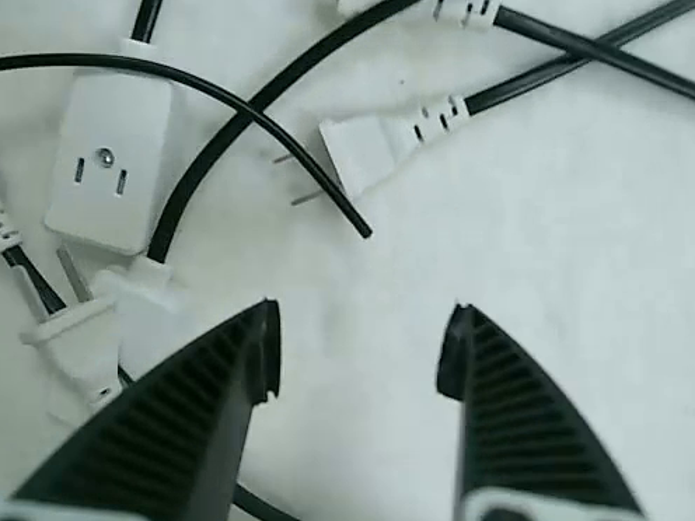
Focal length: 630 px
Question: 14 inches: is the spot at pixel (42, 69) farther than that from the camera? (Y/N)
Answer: N

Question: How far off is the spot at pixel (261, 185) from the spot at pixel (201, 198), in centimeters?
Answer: 1.8 centimeters

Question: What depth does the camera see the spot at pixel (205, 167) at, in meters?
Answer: 0.172 meters

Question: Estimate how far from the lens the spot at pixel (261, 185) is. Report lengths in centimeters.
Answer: 18.0 centimeters

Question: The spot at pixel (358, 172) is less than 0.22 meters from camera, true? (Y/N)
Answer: Y

